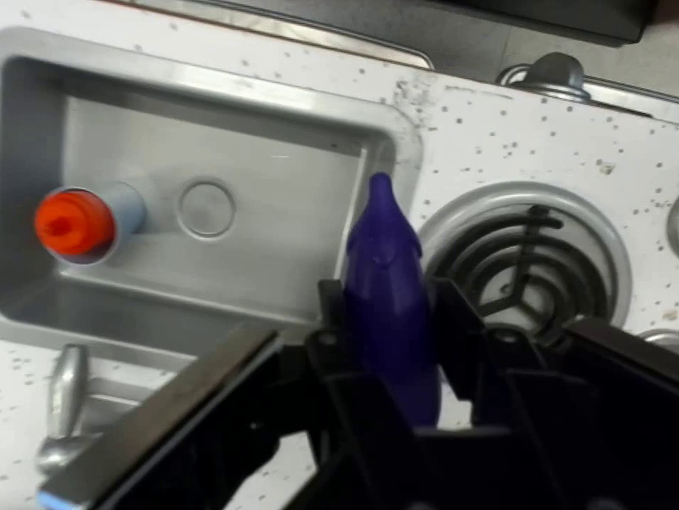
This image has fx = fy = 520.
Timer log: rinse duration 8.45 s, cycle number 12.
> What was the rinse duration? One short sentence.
The rinse duration was 8.45 s.
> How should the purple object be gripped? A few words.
Gently, around its middle
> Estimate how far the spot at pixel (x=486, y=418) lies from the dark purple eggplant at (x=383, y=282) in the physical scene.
4.7 cm
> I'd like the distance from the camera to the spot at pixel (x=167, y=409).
9.5 cm
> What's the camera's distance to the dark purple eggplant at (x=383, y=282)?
15.3 cm
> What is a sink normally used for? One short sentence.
It is used for washing things with water.
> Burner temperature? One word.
Unknown
